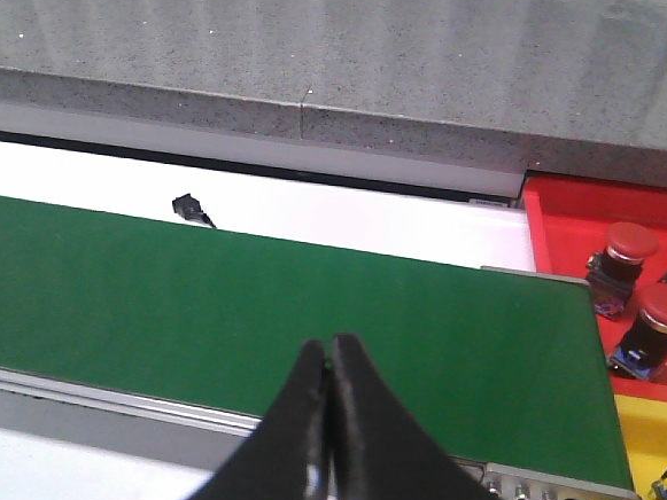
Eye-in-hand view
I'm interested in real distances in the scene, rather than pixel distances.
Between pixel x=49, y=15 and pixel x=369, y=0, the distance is 410 millimeters.
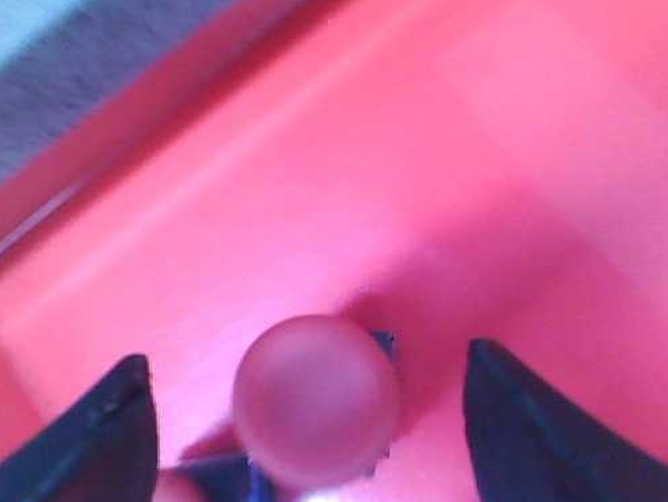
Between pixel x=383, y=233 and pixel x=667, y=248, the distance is 88 millimeters.
